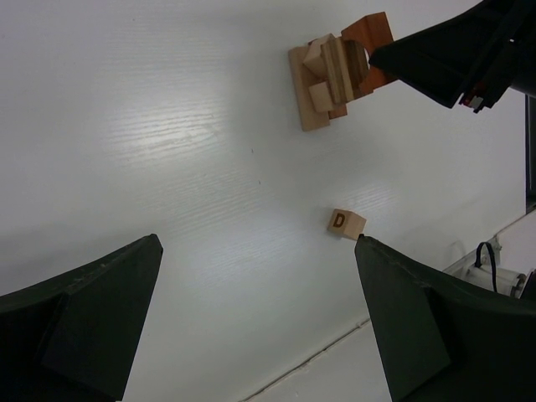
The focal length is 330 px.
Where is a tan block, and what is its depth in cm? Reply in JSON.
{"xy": [313, 60], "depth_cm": 33.9}
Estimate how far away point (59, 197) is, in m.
0.26
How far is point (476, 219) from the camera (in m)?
0.60
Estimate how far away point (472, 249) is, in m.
0.61
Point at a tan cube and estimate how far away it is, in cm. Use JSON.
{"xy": [347, 224], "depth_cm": 39.2}
